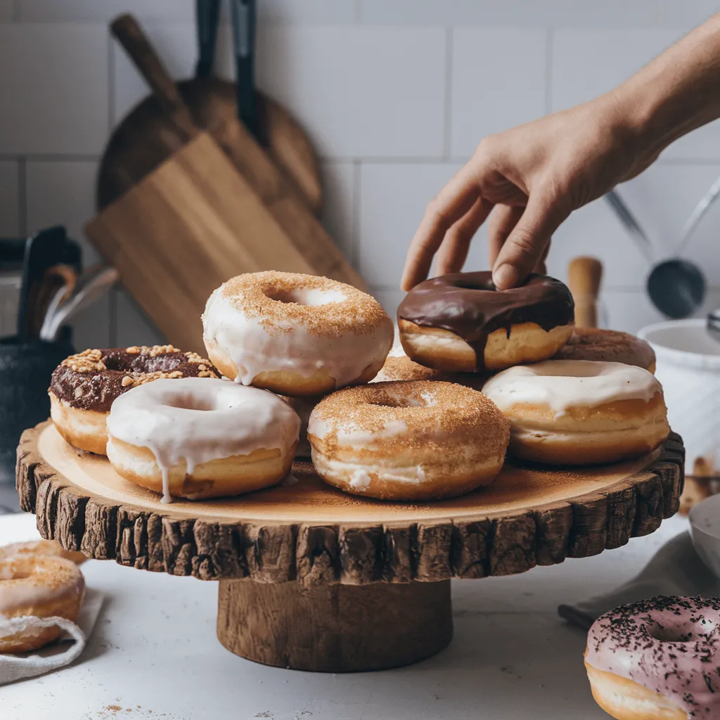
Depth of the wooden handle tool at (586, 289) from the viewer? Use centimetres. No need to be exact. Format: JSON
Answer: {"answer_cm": 111}
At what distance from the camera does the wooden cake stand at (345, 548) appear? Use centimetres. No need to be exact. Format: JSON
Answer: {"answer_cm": 60}
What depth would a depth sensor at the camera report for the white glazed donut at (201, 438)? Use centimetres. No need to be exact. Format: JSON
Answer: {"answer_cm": 62}
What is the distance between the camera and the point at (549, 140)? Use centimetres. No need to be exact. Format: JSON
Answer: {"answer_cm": 77}
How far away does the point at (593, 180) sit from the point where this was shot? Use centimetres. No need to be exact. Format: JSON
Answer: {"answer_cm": 76}
